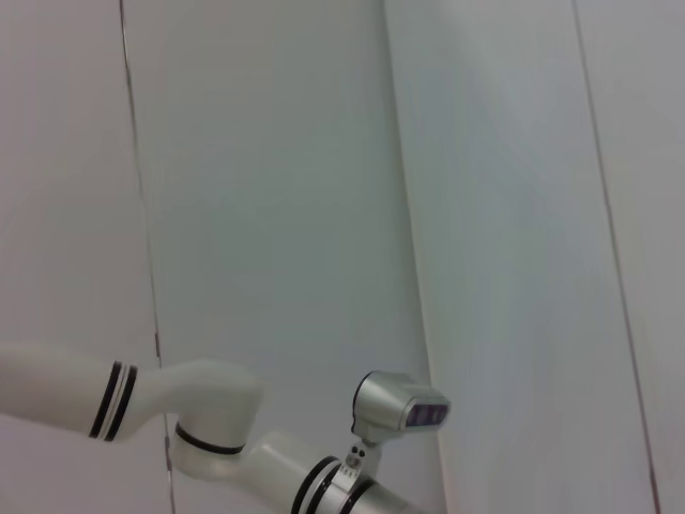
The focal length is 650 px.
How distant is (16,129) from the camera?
2.434 feet

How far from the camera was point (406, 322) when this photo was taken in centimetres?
88.9

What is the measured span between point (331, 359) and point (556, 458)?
300mm

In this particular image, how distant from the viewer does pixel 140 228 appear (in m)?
0.778

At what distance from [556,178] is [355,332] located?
33.7 centimetres

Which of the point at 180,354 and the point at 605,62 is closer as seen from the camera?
the point at 605,62

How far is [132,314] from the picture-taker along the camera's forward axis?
0.767 m

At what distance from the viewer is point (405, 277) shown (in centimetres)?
89.4

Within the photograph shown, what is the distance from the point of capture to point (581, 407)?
65.4 centimetres

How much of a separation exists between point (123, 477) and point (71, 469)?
2.26 inches

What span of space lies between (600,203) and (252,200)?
42.1 cm

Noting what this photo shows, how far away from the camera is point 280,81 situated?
0.860 metres

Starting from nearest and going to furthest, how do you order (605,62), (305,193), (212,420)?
(212,420) → (605,62) → (305,193)

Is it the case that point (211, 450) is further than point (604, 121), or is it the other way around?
point (604, 121)

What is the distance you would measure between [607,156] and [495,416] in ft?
1.120

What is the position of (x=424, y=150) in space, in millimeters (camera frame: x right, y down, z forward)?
(100, -145, 870)

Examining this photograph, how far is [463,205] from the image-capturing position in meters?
0.804

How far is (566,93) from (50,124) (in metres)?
0.569

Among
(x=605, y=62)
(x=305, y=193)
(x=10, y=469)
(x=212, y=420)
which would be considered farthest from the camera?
(x=305, y=193)

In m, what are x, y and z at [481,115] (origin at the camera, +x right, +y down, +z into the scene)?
(0.154, -0.168, 0.762)

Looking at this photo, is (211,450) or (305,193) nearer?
(211,450)

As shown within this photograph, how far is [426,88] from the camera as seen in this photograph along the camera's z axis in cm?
85.7

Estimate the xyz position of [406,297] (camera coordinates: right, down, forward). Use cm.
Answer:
(7.8, 5.3, 89.2)
